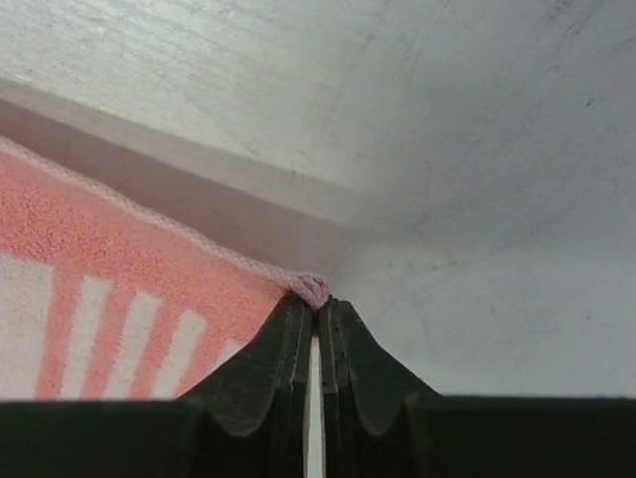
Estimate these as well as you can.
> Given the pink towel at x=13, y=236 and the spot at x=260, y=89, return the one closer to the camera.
spot at x=260, y=89
